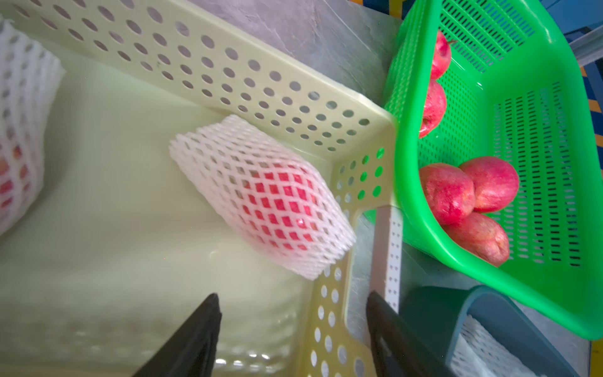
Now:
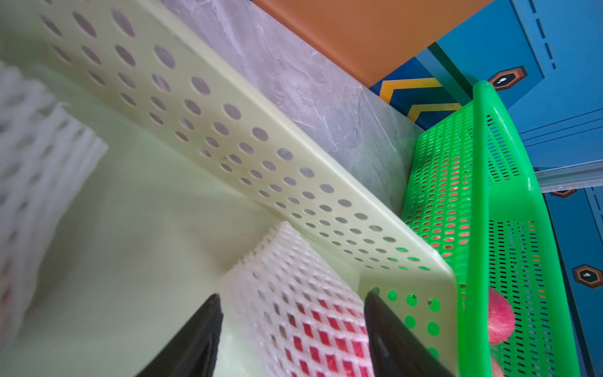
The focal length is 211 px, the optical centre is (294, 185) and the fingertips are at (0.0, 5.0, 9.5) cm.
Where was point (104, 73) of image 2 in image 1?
[49, 14]
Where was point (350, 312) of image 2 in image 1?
[290, 167]
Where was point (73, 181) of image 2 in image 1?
[47, 89]
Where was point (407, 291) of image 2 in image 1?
[362, 154]
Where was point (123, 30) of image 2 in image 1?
out of view
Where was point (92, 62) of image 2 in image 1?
[38, 7]
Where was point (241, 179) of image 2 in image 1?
[184, 83]
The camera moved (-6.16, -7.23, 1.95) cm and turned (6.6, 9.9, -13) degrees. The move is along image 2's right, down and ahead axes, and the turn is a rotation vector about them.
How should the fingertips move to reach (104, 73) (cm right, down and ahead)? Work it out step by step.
Match in image 1: (49, 14)
Lens distortion: small
Without the rotation = (49, 14) rotated by (-6.6, -9.9, 13) degrees = (32, -39)
Disparity in y = -39 - 73 = -112 px
Pixels from centre = -39 - 185 = -224 px
Depth = (focal length * move down - pixels from centre * move ahead) / disparity = (211 * (-7.23) - (-224) * 1.95) / (-112) = (-1525.53 - (-436.8)) / (-112) = -1088.73 / (-112) = 9.7 cm
Right of the camera: about -8.8 cm
Down from the camera: about -4.8 cm
Offset = (right, down, depth) - fingertips = (-8.8, -4.8, 9.7) - (0.0, 5.0, 9.5) = (-8.8, -9.8, 0.2) cm
Would closing now pinch that exact spot? no
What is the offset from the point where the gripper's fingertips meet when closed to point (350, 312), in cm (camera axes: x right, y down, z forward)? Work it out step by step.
Match in image 1: (290, 167)
Lens distortion: small
Without the rotation = (290, 167) rotated by (-6.6, -9.9, 13) degrees = (255, 186)
Disparity in y = 186 - 312 = -126 px
Pixels from centre = 186 - 185 = 1 px
Depth = (focal length * move down - pixels from centre * move ahead) / disparity = (211 * (-7.23) - 1 * 1.95) / (-126) = (-1525.53 - 1.95) / (-126) = -1527.48 / (-126) = 12.1 cm
Right of the camera: about 3.2 cm
Down from the camera: about 6.8 cm
Offset = (right, down, depth) - fingertips = (3.2, 6.8, 12.1) - (0.0, 5.0, 9.5) = (3.2, 1.8, 2.6) cm
Would closing now pinch that exact spot? no
